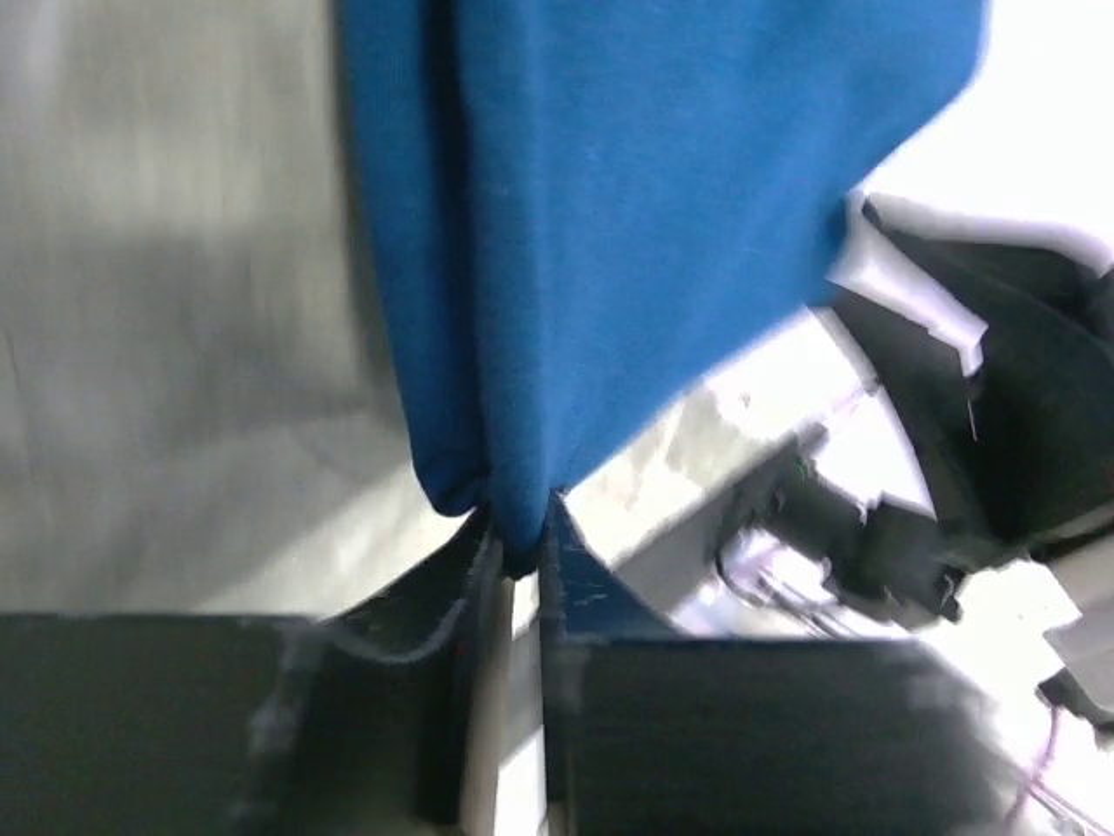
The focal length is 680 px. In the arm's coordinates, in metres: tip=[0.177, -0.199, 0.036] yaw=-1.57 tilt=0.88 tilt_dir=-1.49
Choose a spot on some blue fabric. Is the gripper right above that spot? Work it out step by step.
Blue fabric: pixel (604, 183)
Spot straight below the gripper: (434, 437)
Offset right in the picture ≈ 0.049 m
Offset up in the picture ≈ 0.049 m
Picture right, in the arm's axes = (cos(yaw), sin(yaw)) = (cos(-1.57), sin(-1.57)) = (0.001, -1.000)
Picture up, in the arm's axes = (-sin(yaw), cos(yaw)) = (1.000, 0.001)
Move = offset right × picture right + offset up × picture up = 0.049 × (0.001, -1.000) + 0.049 × (1.000, 0.001) = (0.049, -0.049) m
Goal = tip + move = (0.177, -0.199) + (0.049, -0.049) = (0.226, -0.248) m
Distance to move = √(0.049² + (-0.049)²) = 0.069 m
Lined up (within 0.02 m)? 0.069 ≥ 0.02, so no
